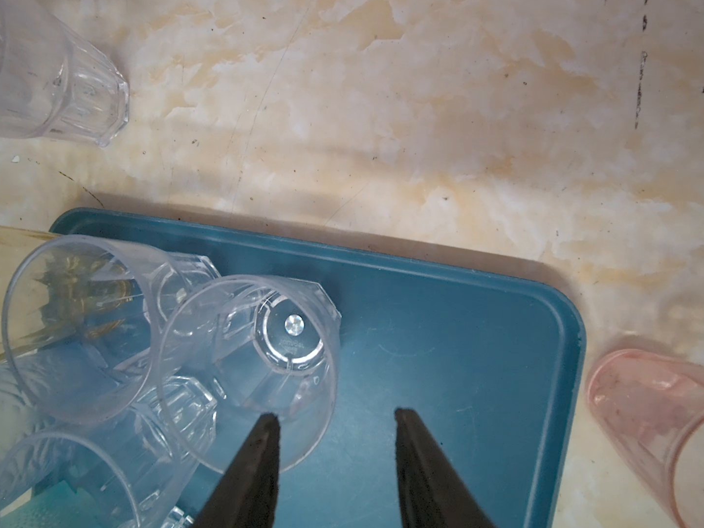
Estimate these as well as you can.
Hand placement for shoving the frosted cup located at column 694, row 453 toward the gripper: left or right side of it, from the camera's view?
right
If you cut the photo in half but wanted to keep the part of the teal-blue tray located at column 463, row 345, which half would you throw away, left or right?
left
